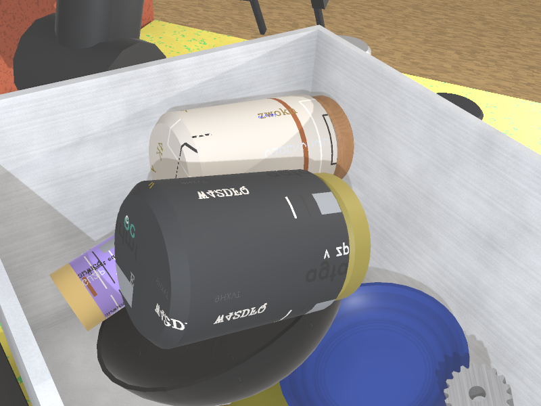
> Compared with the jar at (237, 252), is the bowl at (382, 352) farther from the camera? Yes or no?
Yes
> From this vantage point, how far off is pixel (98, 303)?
0.401 metres
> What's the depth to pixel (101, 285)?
0.401 metres
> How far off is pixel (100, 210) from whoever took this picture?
0.457 metres
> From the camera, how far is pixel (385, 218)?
0.483 metres
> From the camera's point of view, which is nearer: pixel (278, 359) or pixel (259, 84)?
Pixel (278, 359)
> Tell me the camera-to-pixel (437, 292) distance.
0.458 metres
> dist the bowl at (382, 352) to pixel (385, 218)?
0.117 metres
